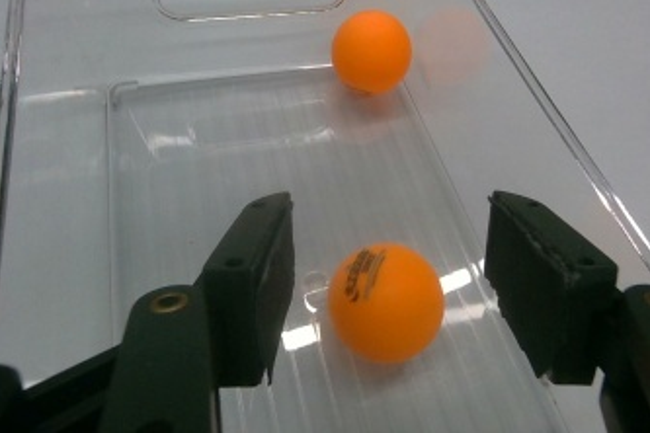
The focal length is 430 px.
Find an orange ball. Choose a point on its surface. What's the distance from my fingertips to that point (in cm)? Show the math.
Where the fingertips would meet: pixel (385, 227), depth ≈ 11.4 cm
Orange ball: pixel (385, 301), depth ≈ 13.7 cm
Forward = object depth − fingertip depth = 13.7 − 11.4 = 2.3 cm
Right of the fingertips ≈ 0.2 cm
Down from the fingertips ≈ 2.5 cm
Total distance = √(forward² + right² + down²) = √(2.3² + 0.2² + 2.5²) = 3.4 cm
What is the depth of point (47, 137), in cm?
19.3
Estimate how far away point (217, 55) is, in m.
0.23
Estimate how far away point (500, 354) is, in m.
0.17
